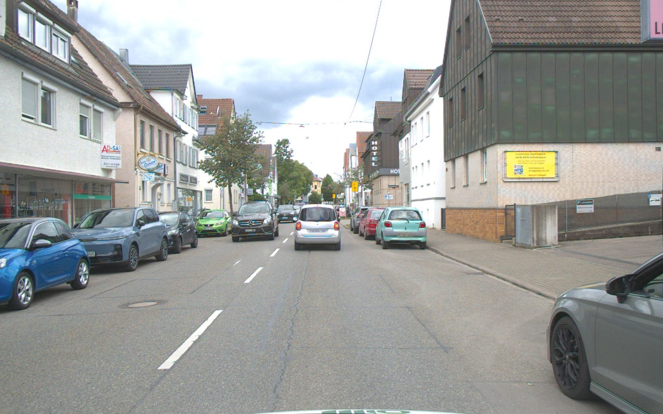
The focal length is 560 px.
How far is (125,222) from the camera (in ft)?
58.0

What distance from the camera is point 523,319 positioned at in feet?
26.0

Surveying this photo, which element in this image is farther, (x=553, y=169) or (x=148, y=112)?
(x=148, y=112)

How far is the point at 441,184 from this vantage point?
31290 mm

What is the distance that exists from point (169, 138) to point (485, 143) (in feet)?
69.9

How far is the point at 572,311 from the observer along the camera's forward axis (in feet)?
15.0

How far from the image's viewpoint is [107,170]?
954 inches

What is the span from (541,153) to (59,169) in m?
17.4

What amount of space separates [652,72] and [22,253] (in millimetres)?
21056

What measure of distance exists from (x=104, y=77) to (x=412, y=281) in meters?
22.4

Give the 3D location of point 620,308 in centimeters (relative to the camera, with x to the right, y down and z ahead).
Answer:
(200, 70, 394)

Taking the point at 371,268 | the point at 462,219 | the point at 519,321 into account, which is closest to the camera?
the point at 519,321

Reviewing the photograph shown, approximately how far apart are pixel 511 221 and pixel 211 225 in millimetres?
16301

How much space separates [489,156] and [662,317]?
18.5 m

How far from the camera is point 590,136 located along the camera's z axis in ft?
67.3

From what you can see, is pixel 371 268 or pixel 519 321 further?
pixel 371 268

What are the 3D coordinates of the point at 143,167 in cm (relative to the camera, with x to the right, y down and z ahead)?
(-995, -179, 2864)

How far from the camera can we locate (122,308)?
930 cm

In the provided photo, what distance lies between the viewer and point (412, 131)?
39079 millimetres

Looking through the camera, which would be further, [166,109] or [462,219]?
[166,109]

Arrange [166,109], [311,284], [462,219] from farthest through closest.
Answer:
[166,109], [462,219], [311,284]

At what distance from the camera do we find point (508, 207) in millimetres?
20414

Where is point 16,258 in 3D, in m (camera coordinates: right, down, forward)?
(-5.29, 0.86, 9.20)
